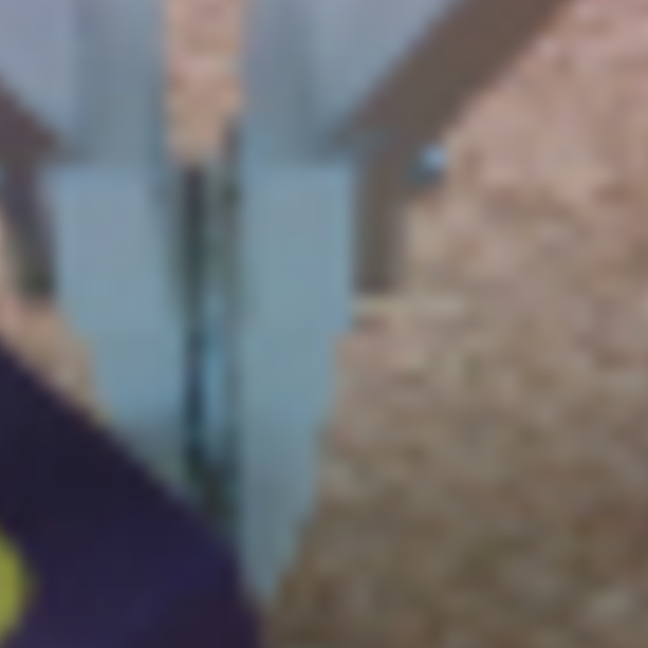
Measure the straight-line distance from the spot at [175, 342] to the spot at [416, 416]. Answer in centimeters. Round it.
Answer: around 3 cm
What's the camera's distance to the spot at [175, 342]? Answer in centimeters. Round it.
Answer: around 22 cm
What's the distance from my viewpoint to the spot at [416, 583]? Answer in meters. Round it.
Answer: around 0.19 m
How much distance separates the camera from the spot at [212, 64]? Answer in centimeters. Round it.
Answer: around 24 cm
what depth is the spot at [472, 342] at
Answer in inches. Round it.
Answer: around 8 in
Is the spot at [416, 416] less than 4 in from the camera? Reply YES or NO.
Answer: NO
